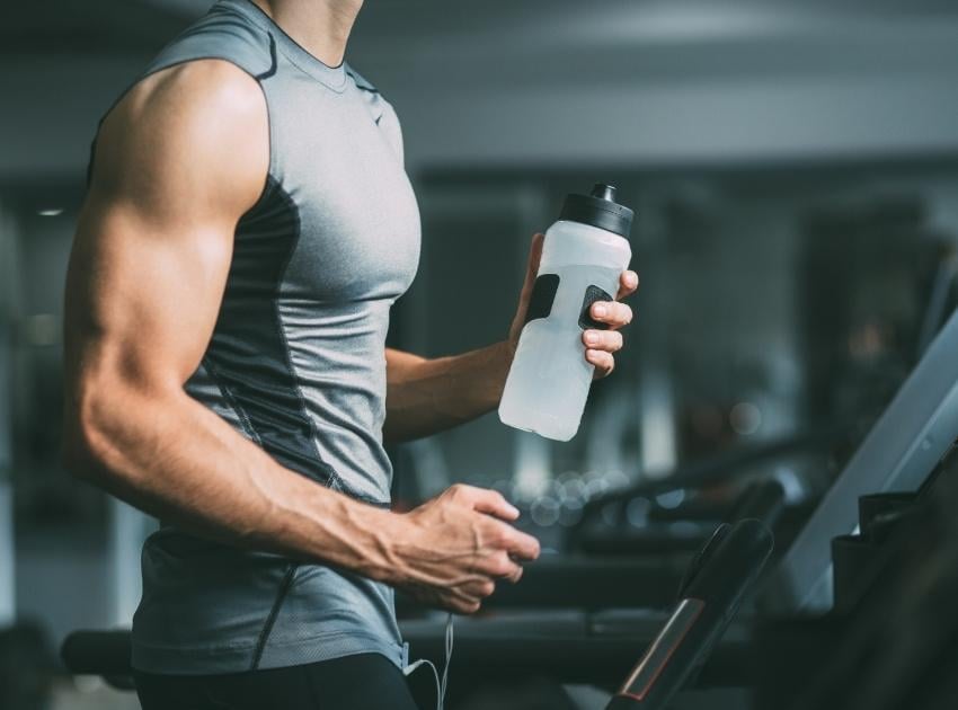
**Question:** What is the longest dimension of the water bottle at (567, 314), in cm? Format: JSON
**Answer:** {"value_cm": 24}

**Question:** Estimate the distance from the camera to the water bottle at (567, 314). Give it in cm. Format: JSON
**Answer:** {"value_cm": 177}

**Question:** The black bottle cap length, in cm? Format: JSON
**Answer:** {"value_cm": 6}

